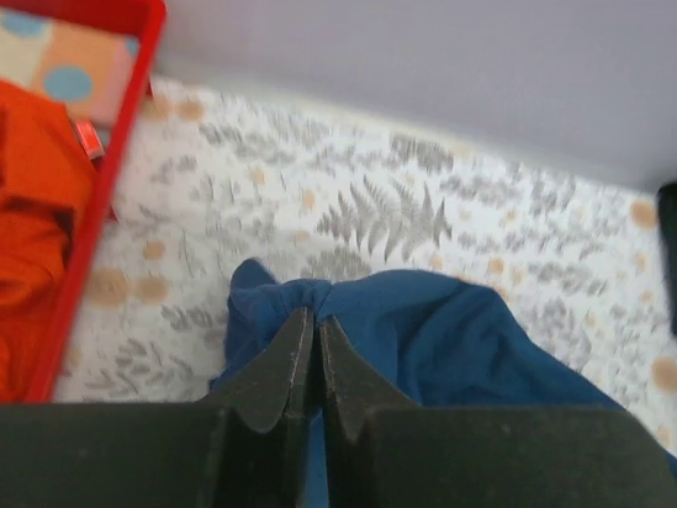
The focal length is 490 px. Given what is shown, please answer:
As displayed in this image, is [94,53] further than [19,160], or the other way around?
[94,53]

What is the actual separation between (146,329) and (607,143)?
1.855ft

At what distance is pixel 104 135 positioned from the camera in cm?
46.4

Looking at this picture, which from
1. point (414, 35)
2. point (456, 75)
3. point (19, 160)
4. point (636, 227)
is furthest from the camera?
point (636, 227)

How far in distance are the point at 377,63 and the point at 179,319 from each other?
334mm

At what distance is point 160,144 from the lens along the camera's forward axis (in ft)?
1.631

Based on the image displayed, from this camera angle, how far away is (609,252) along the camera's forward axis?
0.596 m

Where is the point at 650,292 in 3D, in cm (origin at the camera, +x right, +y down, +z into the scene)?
(37.5, 4.7, 59.1)

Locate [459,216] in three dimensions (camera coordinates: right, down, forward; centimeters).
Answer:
(13.7, -4.3, 56.0)

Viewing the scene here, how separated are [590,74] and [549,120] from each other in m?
0.074

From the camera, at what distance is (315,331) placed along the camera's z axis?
126mm

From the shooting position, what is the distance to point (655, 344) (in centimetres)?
56.9

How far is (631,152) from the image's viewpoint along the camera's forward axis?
0.607m

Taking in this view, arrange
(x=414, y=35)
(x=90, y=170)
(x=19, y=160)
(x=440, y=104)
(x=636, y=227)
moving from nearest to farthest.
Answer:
(x=19, y=160), (x=90, y=170), (x=414, y=35), (x=440, y=104), (x=636, y=227)

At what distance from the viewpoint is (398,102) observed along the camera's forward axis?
0.571 m

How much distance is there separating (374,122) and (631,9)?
0.863 ft

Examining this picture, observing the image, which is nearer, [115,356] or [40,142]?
[40,142]

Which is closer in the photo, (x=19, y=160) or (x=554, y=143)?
(x=19, y=160)

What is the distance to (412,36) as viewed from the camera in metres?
0.483

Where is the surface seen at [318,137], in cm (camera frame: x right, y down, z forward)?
(-2.3, -13.1, 54.8)

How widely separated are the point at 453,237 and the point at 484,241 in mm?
38

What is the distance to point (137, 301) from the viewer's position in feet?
1.446

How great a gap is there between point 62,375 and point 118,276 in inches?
3.88
